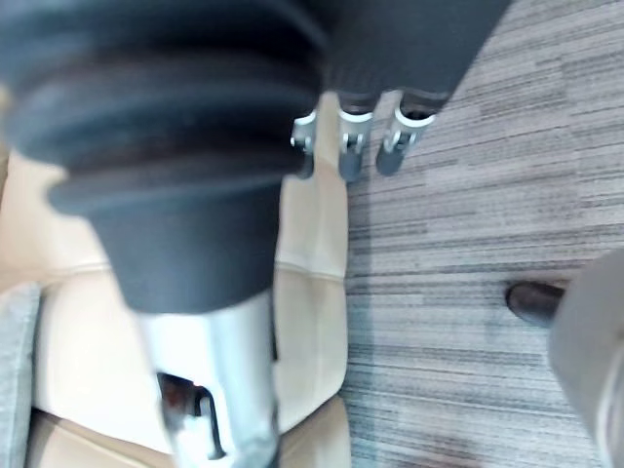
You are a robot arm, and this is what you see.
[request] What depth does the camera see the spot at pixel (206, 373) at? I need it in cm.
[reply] Around 8.2 cm.
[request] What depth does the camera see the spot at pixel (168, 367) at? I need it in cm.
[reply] Around 8.4 cm.
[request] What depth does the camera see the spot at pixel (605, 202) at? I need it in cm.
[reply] Around 44.6 cm.
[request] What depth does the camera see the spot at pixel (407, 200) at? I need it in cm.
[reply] Around 58.2 cm.
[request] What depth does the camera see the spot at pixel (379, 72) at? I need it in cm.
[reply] Around 6.8 cm.
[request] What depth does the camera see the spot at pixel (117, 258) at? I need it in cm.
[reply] Around 6.7 cm.
